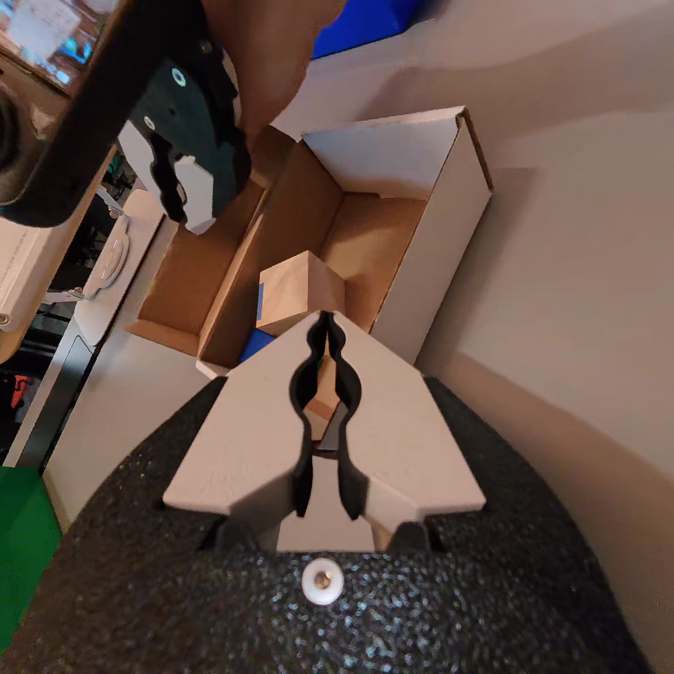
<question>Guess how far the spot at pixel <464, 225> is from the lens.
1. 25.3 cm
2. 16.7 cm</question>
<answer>2. 16.7 cm</answer>
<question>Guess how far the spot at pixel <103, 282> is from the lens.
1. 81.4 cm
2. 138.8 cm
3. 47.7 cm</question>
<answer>3. 47.7 cm</answer>
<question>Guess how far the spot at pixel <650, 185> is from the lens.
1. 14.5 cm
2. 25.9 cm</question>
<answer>1. 14.5 cm</answer>
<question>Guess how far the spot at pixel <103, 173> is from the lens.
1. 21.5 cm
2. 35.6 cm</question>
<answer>2. 35.6 cm</answer>
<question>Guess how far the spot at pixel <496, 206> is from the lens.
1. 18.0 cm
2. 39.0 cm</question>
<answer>1. 18.0 cm</answer>
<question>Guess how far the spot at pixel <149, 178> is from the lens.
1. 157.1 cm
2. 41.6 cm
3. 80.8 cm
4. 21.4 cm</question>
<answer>4. 21.4 cm</answer>
